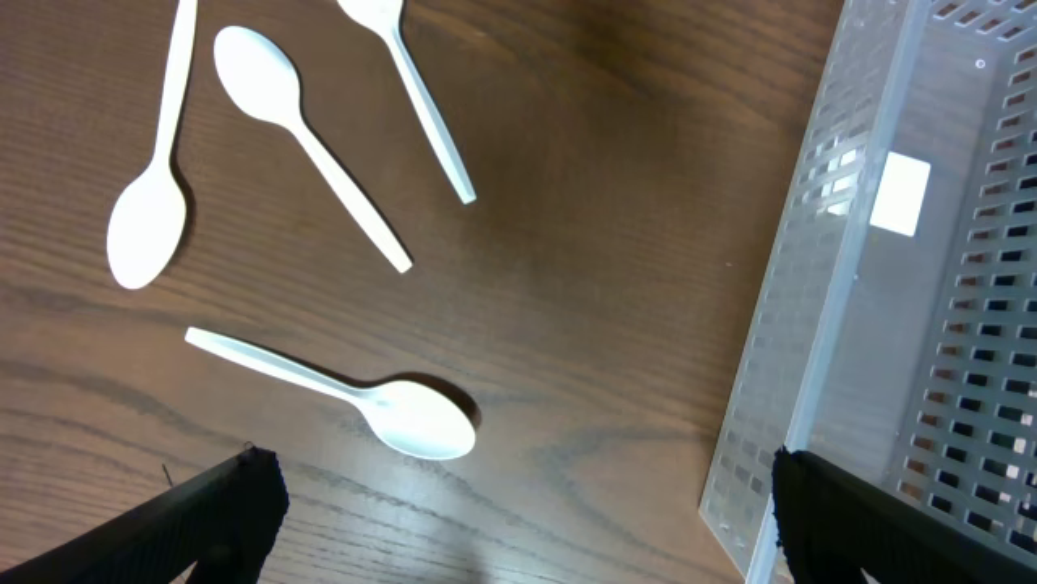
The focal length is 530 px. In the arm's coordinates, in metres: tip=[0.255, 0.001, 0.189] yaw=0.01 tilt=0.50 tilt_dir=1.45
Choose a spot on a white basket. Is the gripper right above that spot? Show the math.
White basket: at (887, 378)
Where the gripper would land: (496, 366)
Error right in the picture ≈ 0.228 m
Error up in the picture ≈ -0.007 m
Picture right, in the arm's axes = (cos(yaw), sin(yaw)) = (cos(0.01), sin(0.01)) = (1.000, 0.010)
Picture up, in the arm's axes = (-sin(yaw), cos(yaw)) = (-0.010, 1.000)
Move = error right × picture right + error up × picture up = 0.228 × (1.000, 0.010) + (-0.007) × (-0.010, 1.000) = (0.228, -0.005) m
Target = tip + move = (0.255, 0.001) + (0.228, -0.005) = (0.483, -0.004) m
Length of the move = √(0.228² + (-0.005)²) = 0.228 m
Lined up (within 0.02 m)? 0.228 ≥ 0.02, so no
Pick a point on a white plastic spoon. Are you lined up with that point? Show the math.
White plastic spoon: at (149, 213)
Where the gripper would land: (496, 366)
Error right in the picture ≈ -0.187 m
Error up in the picture ≈ 0.081 m
Picture right, in the arm's axes = (cos(yaw), sin(yaw)) = (cos(0.01), sin(0.01)) = (1.000, 0.010)
Picture up, in the arm's axes = (-sin(yaw), cos(yaw)) = (-0.010, 1.000)
Move = error right × picture right + error up × picture up = -0.187 × (1.000, 0.010) + 0.081 × (-0.010, 1.000) = (-0.188, 0.079) m
Target = tip + move = (0.255, 0.001) + (-0.188, 0.079) = (0.067, 0.080) m
Length of the move = √((-0.188)² + 0.079²) = 0.204 m
Lined up (within 0.02 m)? 0.204 ≥ 0.02, so no
